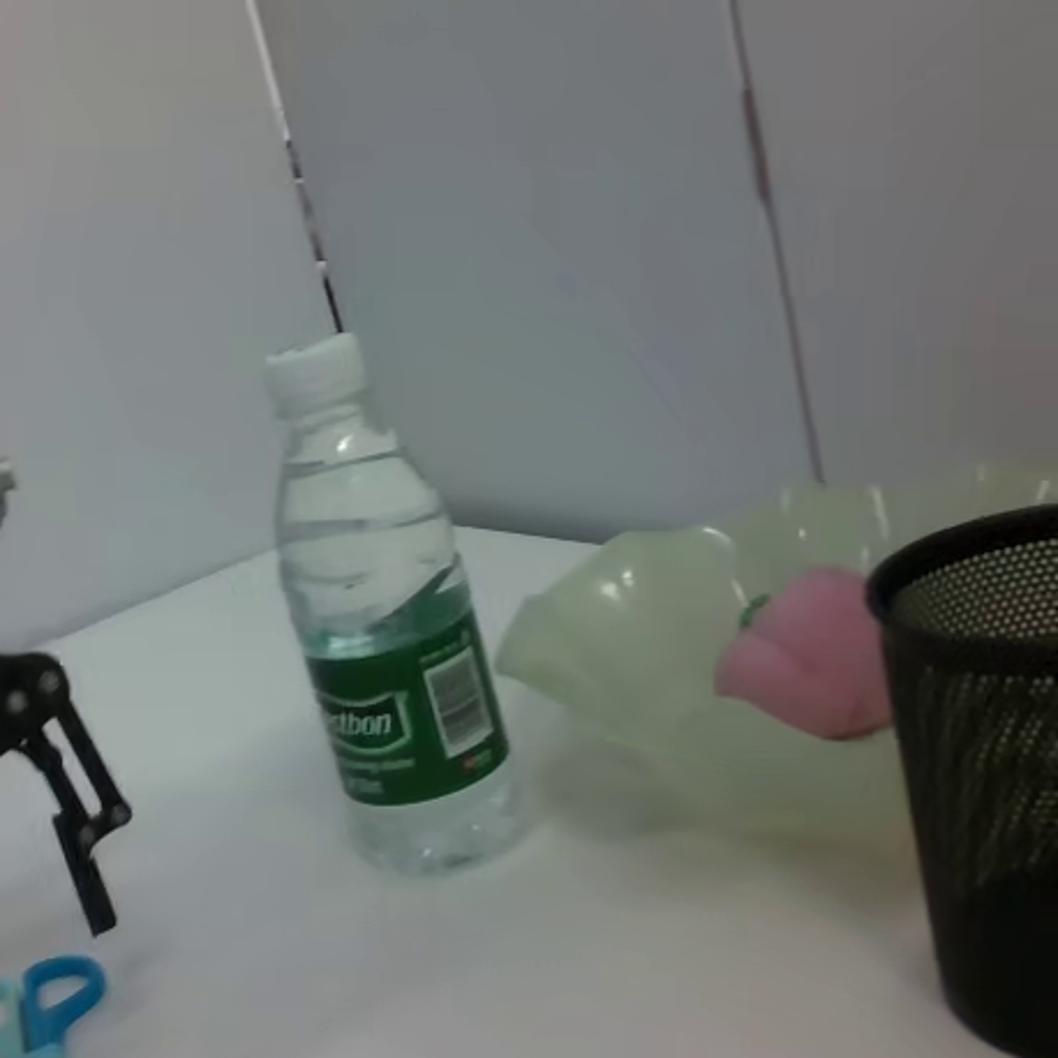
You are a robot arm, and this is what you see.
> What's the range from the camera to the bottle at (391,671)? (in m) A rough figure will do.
The bottle at (391,671) sits about 0.44 meters away.
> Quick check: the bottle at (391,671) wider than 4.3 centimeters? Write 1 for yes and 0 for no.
1
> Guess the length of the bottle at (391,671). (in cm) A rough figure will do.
Roughly 18 centimeters at its longest.
